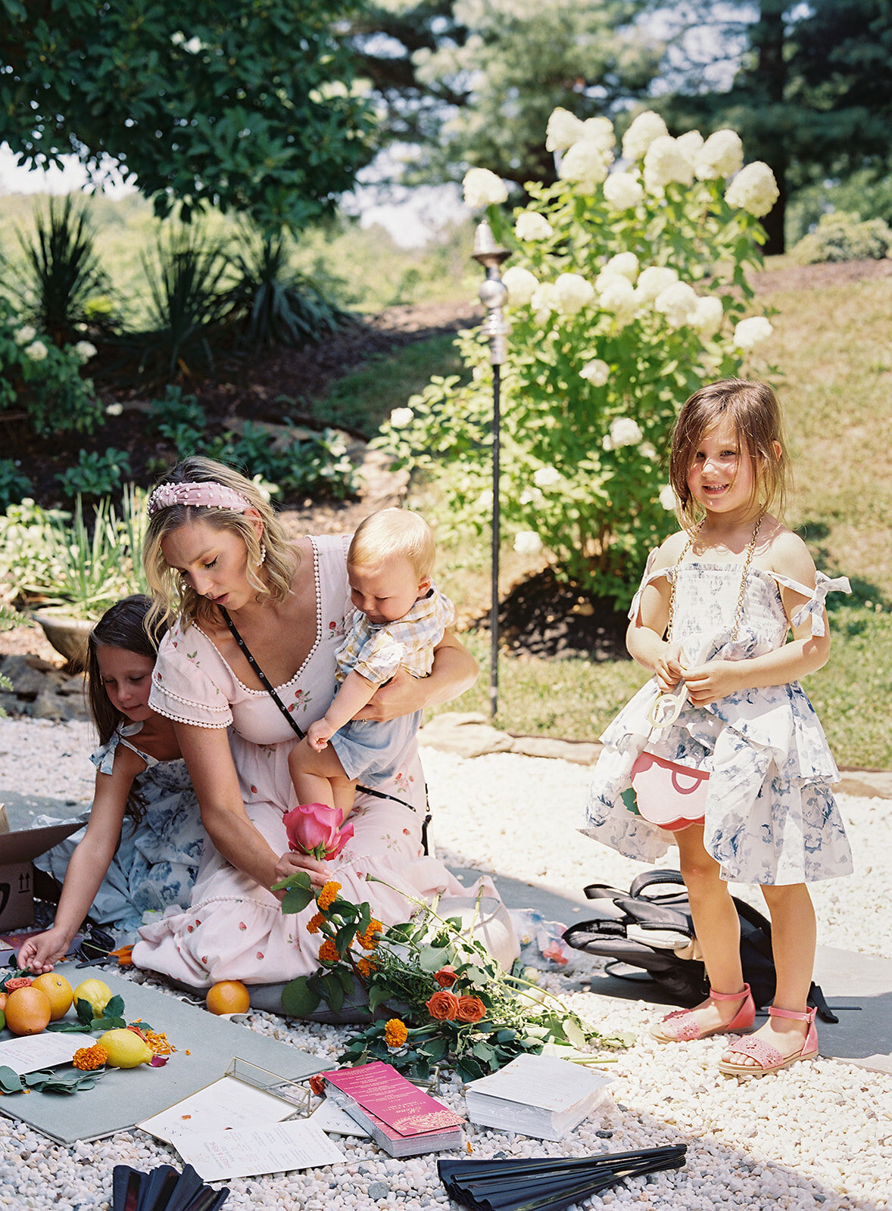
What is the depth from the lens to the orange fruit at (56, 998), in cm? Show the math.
Edge pixels: (42, 973), (64, 1015)
Physical size parallel to the image plane ≈ 9.2 cm
Size in pixels = √((64 - 42)² + (1015 - 973)²) = 47 px
Focal length ≈ 1060 px
Depth = focal length × physical size / size in pixels = 1060 × 9.2 / 47 = 207.5 cm
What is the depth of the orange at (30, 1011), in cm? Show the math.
Edge pixels: (27, 986), (27, 1035)
Physical size parallel to the image plane ≈ 9.1 cm
Size in pixels = 1035 - 986 = 49 px
Depth = focal length × physical size / size in pixels = 1060 × 9.1 / 49 = 196.9 cm
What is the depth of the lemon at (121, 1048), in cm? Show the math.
Edge pixels: (97, 1042), (152, 1056)
Physical size parallel to the image plane ≈ 10.4 cm
Size in pixels = √((152 - 97)² + (1056 - 1042)²) = 57 px
Depth = focal length × physical size / size in pixels = 1060 × 10.4 / 57 = 193.4 cm
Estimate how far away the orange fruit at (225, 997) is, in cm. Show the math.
Edge pixels: (206, 997), (249, 997)
Physical size parallel to the image plane ≈ 9.2 cm
Size in pixels = 249 - 206 = 43 px
Depth = focal length × physical size / size in pixels = 1060 × 9.2 / 43 = 226.8 cm
